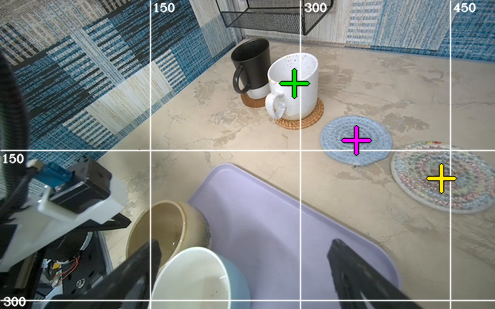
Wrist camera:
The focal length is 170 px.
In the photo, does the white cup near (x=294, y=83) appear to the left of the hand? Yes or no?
No.
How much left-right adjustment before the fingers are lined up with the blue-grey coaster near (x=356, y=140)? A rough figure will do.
Right 198mm.
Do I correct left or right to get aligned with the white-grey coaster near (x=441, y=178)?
Right.
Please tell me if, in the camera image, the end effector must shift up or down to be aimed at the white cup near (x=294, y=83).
Up.
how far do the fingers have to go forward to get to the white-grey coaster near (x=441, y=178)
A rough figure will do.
~131mm.
